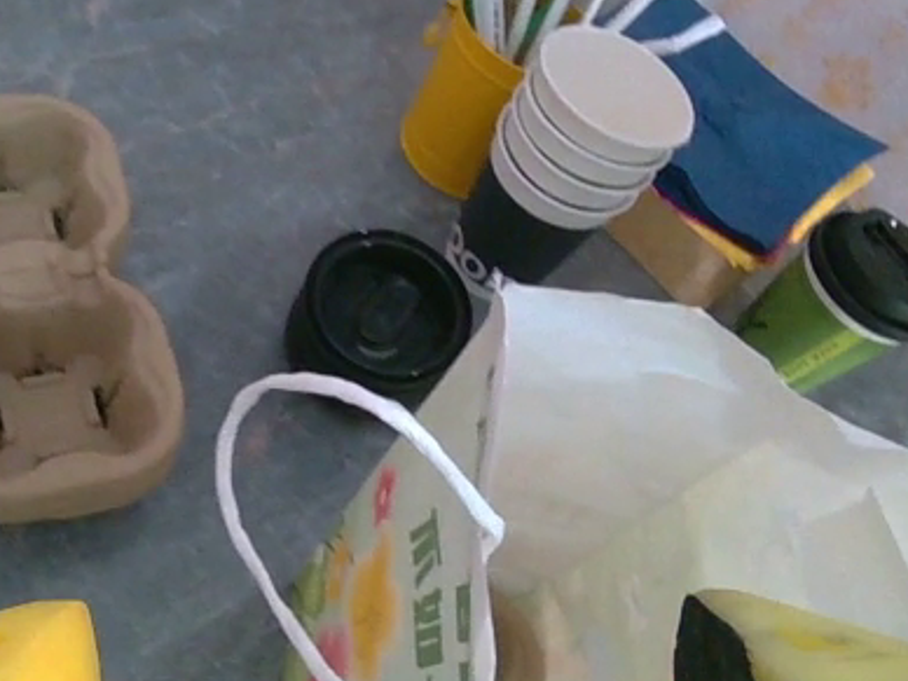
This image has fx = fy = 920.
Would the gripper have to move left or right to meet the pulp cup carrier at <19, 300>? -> Confirmed: left.
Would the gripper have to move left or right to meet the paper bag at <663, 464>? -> Confirmed: right.
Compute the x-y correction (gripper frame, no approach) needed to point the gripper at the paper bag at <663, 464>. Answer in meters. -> To center the paper bag at <663, 464> on the tool axis, the gripper moves 0.095m right and 0.113m down.
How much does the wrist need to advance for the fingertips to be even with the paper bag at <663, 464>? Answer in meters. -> Around 0.188m forward.
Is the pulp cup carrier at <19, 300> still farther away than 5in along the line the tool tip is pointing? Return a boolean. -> True
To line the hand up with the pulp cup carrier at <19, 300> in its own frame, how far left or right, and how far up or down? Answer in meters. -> It's 0.161m left and 0.105m down in the gripper's frame.
